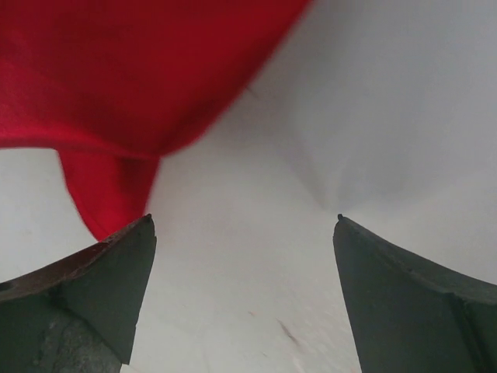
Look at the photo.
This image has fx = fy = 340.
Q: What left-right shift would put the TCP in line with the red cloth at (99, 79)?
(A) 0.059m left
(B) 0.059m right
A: A
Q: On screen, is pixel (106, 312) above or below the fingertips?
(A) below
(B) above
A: A
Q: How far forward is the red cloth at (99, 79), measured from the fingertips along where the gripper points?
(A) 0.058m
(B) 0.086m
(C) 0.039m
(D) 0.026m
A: C
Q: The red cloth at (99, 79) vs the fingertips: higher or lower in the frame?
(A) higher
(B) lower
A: A
